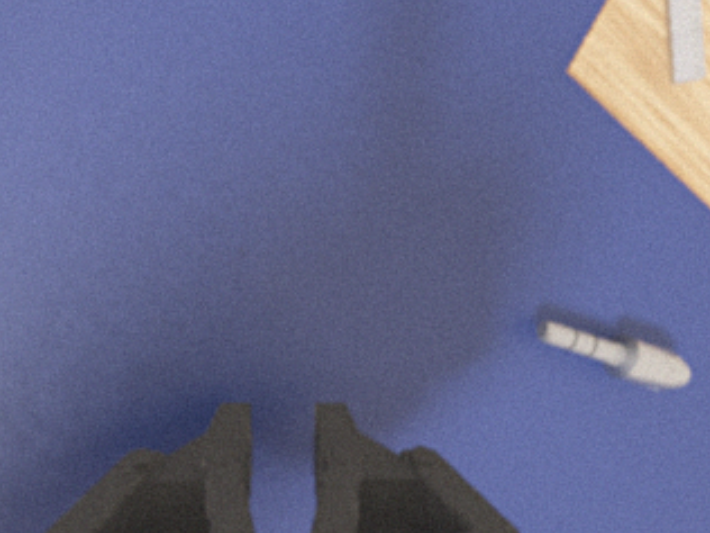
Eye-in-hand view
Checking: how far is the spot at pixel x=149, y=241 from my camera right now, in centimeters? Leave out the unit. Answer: 14.2
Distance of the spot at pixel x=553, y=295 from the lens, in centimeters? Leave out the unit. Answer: 19.0
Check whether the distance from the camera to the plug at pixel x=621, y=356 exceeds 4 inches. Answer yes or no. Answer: Yes
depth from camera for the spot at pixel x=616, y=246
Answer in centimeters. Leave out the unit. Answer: 19.8
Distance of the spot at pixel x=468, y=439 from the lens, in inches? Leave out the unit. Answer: 7.1
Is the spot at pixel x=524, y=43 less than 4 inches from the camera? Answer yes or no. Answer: No
